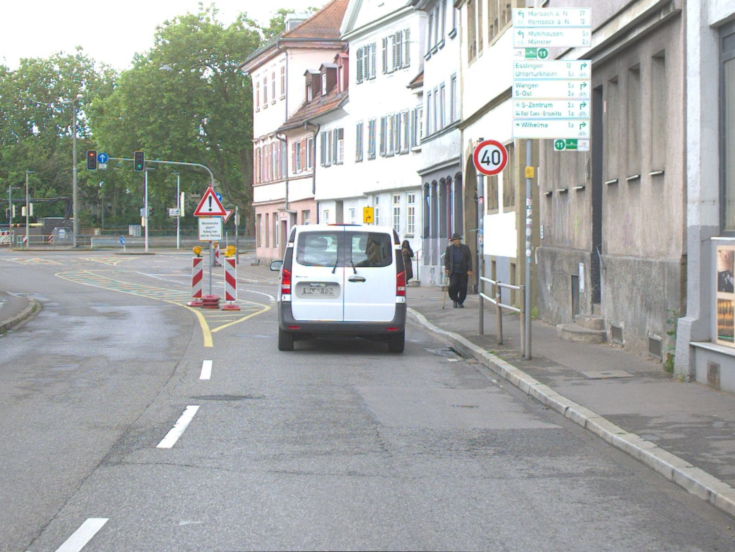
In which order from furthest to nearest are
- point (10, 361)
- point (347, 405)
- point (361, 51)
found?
1. point (361, 51)
2. point (10, 361)
3. point (347, 405)

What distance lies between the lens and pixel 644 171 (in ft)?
68.5

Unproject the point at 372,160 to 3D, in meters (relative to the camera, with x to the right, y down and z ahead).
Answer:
(0.23, -4.76, 65.35)

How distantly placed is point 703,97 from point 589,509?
27.3ft

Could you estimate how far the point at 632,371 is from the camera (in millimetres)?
18652

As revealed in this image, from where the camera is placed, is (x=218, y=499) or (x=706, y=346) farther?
(x=706, y=346)

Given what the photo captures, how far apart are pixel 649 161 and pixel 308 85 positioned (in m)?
58.1

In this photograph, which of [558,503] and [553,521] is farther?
[558,503]

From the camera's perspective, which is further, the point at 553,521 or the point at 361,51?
the point at 361,51

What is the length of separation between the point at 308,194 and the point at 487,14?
3714cm

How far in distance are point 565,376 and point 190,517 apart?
32.7ft

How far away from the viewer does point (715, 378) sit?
637 inches

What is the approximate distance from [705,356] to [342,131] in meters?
54.9

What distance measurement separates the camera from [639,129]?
828 inches

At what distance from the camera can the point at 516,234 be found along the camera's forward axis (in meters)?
34.7

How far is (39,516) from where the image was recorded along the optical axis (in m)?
9.06

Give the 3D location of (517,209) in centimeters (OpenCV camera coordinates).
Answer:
(330, -145, 3458)

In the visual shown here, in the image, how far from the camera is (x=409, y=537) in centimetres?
860

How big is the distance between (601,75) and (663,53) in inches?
186

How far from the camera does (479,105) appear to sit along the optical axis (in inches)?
1645

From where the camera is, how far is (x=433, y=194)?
190 feet

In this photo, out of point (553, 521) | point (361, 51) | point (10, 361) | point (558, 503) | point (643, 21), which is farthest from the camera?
point (361, 51)

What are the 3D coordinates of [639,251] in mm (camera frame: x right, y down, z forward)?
(3643, -328, 21149)
